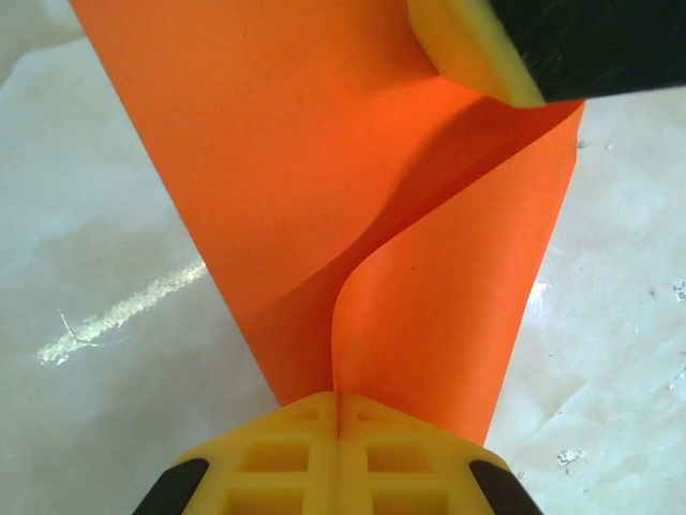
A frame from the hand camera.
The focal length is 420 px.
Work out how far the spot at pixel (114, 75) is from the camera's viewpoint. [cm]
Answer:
8.5 cm
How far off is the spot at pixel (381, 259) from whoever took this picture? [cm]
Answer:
9.5 cm
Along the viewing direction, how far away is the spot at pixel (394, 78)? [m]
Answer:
0.093 m
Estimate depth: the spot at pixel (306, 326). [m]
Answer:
0.095 m
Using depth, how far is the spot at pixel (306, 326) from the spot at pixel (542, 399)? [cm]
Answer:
6.6 cm
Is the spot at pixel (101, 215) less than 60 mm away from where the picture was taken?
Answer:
nope
